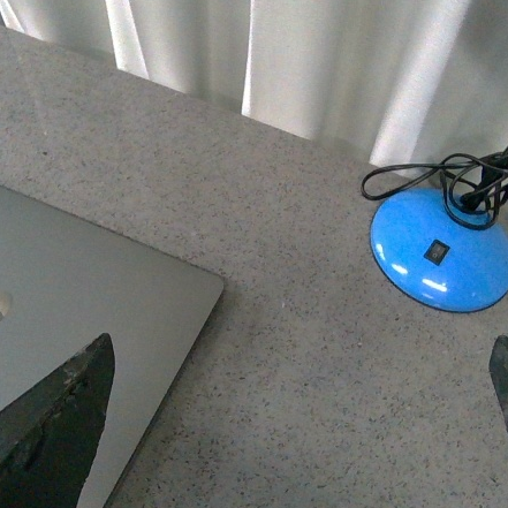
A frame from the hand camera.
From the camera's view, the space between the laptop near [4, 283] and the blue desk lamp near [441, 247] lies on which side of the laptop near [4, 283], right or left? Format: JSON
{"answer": "right"}
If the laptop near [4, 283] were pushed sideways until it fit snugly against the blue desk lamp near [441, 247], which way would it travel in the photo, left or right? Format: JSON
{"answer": "right"}
